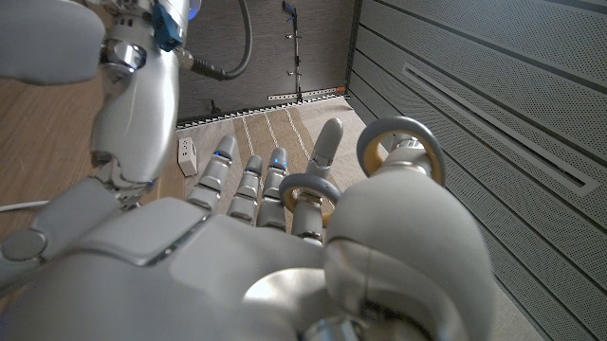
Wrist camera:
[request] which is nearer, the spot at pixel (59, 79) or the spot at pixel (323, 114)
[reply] The spot at pixel (59, 79)
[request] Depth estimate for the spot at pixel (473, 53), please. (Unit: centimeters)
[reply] 116 cm
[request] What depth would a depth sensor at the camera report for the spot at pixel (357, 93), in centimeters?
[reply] 235 cm
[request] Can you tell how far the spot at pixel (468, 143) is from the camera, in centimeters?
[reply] 130 cm
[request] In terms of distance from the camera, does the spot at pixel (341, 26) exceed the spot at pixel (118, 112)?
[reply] Yes
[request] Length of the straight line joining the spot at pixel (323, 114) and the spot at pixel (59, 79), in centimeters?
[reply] 103 cm
